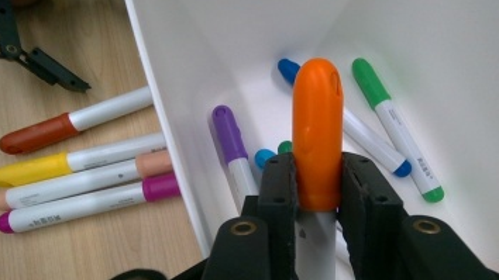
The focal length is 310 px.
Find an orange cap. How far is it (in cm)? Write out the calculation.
Position in the image: (52, 131)
Edge pixels: (33, 125), (41, 146)
Span in the image = √((41 - 33)² + (146 - 125)²) = 22 px
True span ≈ 1.5 cm
Depth = focal length × true span / span in the image = 310 × 1.5 / 22 = 21.1 cm
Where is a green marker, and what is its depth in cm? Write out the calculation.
Position in the image: (364, 73)
Edge pixels: (356, 59), (437, 201)
Span in the image = √((437 - 356)² + (201 - 59)²) = 163 px
True span ≈ 13.4 cm
Depth = focal length × true span / span in the image = 310 × 13.4 / 163 = 25.5 cm
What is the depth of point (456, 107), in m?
0.213
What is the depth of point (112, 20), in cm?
27.0
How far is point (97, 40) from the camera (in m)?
0.262
